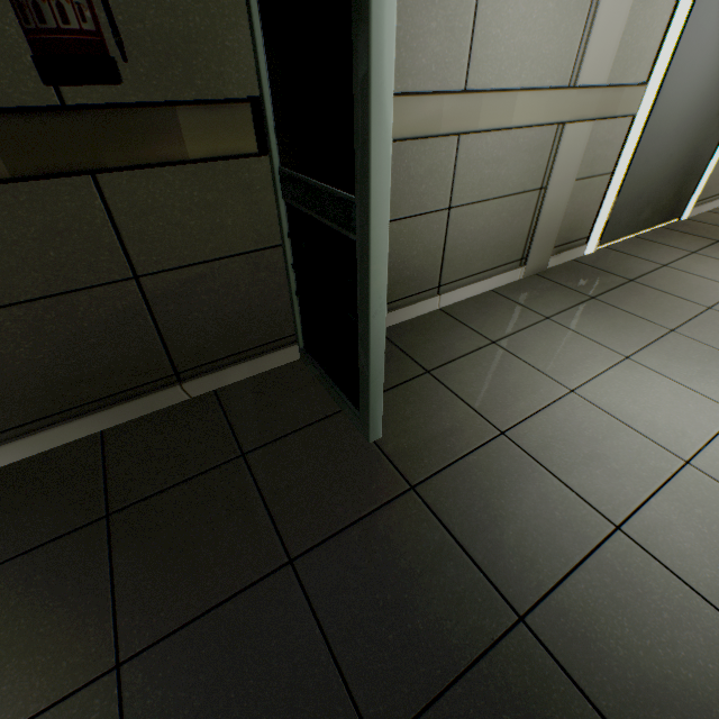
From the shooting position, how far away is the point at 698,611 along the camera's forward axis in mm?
1044

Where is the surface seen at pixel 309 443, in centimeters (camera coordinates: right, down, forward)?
(-22, 36, 155)

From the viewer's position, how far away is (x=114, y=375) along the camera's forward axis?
1550 millimetres

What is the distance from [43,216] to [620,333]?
281cm

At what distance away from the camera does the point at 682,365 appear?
193cm

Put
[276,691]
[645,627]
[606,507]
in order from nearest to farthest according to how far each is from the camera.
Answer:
[276,691], [645,627], [606,507]

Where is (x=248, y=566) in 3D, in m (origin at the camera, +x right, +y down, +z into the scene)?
(-0.36, 0.67, 1.16)

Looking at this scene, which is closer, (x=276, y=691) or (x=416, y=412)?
(x=276, y=691)

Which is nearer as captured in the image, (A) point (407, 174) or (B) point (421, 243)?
(A) point (407, 174)

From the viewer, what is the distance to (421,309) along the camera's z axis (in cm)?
236

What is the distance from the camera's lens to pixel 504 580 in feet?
3.67

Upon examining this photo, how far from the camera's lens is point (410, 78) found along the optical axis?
1562 mm

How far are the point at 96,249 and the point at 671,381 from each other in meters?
2.64

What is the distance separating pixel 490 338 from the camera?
7.06 feet

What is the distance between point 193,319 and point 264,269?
39 cm

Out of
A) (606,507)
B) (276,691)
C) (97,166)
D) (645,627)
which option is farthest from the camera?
(606,507)

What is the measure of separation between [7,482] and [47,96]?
139cm

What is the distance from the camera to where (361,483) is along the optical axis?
139 centimetres

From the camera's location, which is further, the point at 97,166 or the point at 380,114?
the point at 97,166

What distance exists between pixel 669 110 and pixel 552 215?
1.25m

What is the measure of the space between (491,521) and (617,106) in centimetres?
270

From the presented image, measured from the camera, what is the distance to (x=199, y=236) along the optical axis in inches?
56.9

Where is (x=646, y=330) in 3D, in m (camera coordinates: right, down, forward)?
(1.75, -0.17, 2.19)
